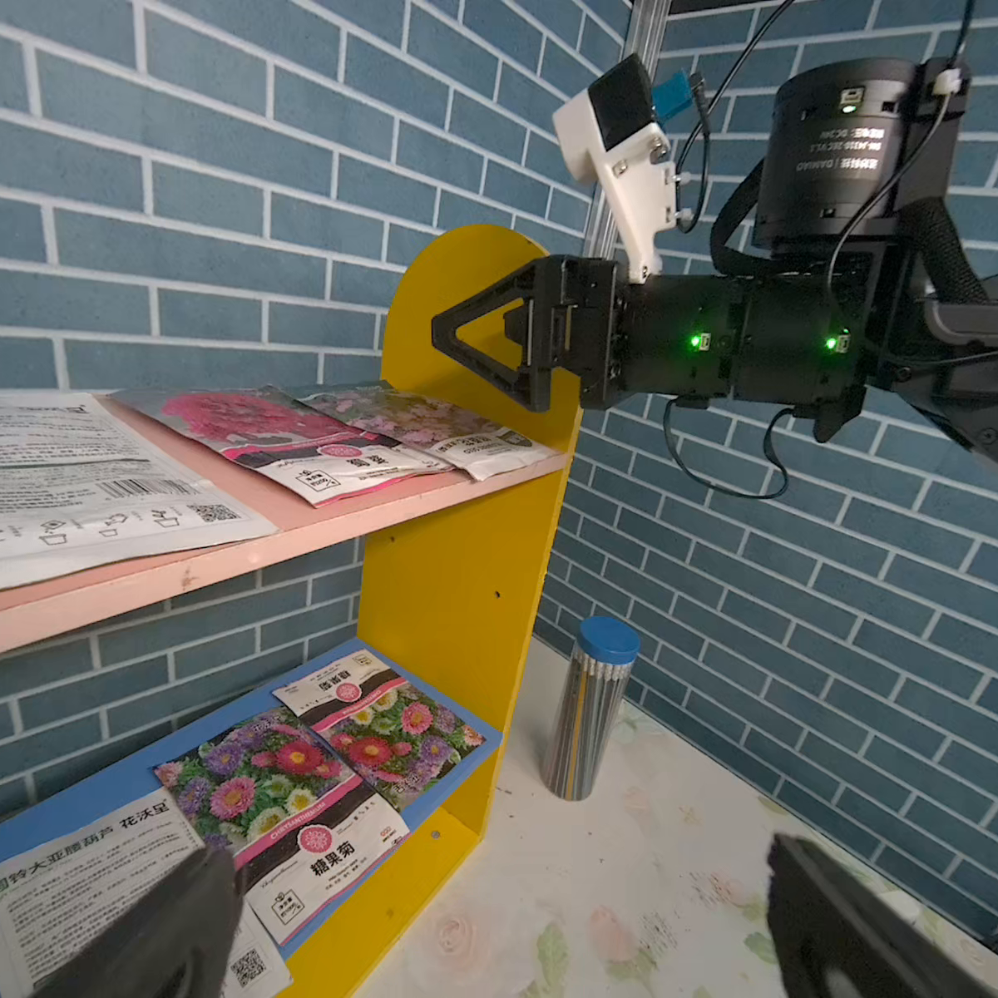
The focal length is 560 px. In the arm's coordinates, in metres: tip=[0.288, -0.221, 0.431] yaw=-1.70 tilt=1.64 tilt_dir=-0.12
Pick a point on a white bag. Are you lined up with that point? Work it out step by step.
White bag: at (82, 891)
Spot straight below the gripper: below the picture
Offset right in the picture: about -0.204 m
Offset up in the picture: about 0.165 m
Picture right, in the arm's axes = (cos(yaw), sin(yaw)) = (cos(-1.70), sin(-1.70)) = (-0.129, -0.992)
Picture up, in the arm's axes = (-sin(yaw), cos(yaw)) = (0.992, -0.129)
Move = offset right * picture right + offset up * picture up = -0.204 * (-0.129, -0.992) + 0.165 * (0.992, -0.129) = (0.190, 0.181) m
Goal = tip + move = (0.288, -0.221) + (0.190, 0.181) = (0.478, -0.040) m
Distance to move = sqrt(0.190^2 + 0.181^2) = 0.262 m
Lined up (within 0.02 m)? 0.262 >= 0.02, so no
